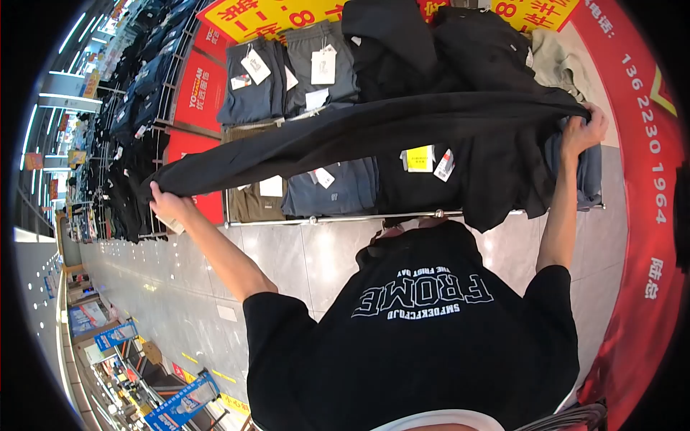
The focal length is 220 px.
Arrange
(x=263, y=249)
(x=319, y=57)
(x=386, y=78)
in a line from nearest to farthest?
(x=386, y=78) < (x=319, y=57) < (x=263, y=249)

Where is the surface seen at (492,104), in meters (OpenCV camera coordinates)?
(0.236, -0.192, 0.286)

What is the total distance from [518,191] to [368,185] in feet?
1.401

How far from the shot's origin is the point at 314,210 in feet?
2.183

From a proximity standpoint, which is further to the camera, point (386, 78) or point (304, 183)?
point (304, 183)

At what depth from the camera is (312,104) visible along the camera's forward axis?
0.611 meters

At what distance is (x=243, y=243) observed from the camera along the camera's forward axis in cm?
168.7

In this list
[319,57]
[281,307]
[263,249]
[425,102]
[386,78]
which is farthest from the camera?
[263,249]

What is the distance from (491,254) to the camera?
1.256 metres

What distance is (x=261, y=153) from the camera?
13.20 inches

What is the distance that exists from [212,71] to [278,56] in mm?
1292

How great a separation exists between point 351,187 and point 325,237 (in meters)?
0.904

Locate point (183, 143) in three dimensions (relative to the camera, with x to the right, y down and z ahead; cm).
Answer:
(-116.6, -50.2, 112.3)

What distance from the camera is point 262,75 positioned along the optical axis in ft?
1.975

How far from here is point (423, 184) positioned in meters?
0.626

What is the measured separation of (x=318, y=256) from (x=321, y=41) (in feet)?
4.267

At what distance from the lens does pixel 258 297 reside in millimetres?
344

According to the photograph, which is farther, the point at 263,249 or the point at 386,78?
the point at 263,249

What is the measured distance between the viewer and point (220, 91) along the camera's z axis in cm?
137.5

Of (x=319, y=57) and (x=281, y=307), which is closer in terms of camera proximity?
(x=281, y=307)

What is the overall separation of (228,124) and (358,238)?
1.053 metres

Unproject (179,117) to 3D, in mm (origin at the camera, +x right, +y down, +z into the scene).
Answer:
(-1205, -692, 1055)

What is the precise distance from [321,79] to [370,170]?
1.171 feet
